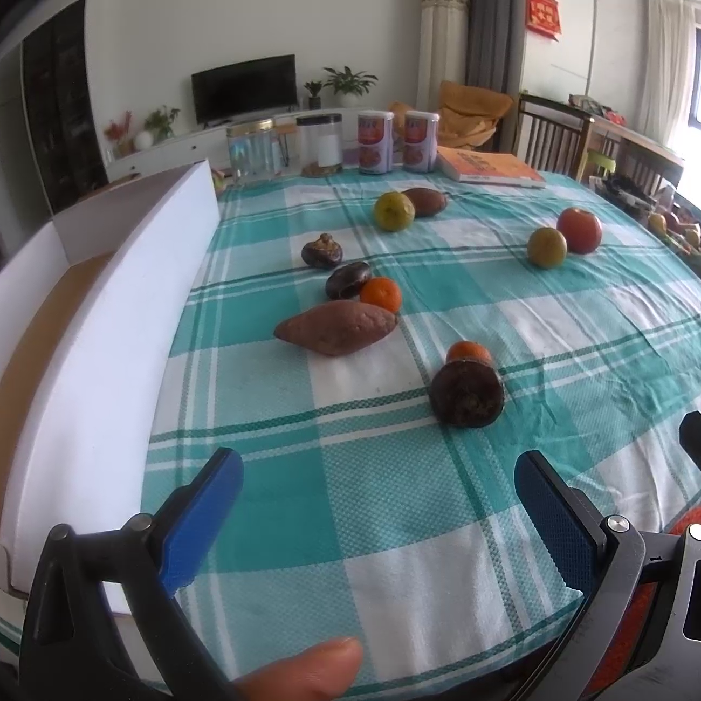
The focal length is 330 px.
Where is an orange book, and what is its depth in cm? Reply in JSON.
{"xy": [466, 166], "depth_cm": 53.5}
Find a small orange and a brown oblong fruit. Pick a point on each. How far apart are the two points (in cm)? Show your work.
Small orange: pixel (382, 293), depth: about 26.7 cm
Brown oblong fruit: pixel (340, 327), depth: about 23.1 cm
Difference across the image: about 4.3 cm
Depth difference = 26.7 - 23.1 = 3.6 cm
Total distance = sqrt(difference across the image^2 + depth difference^2) = sqrt(4.3^2 + 3.6^2) = 5.6 cm
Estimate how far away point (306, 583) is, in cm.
14.4
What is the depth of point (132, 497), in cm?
15.4
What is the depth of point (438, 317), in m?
0.283
